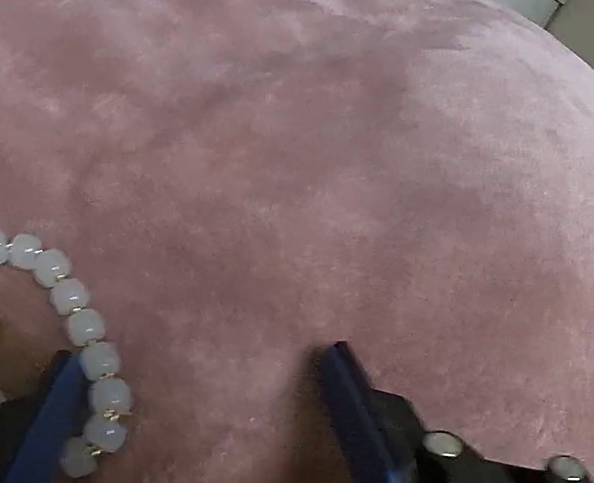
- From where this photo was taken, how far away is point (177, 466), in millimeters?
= 95
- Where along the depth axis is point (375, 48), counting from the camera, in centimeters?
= 18.6
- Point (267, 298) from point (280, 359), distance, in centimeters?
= 1.7
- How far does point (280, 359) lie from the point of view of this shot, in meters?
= 0.111
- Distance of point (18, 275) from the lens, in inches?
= 4.2
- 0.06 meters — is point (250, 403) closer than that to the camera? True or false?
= False
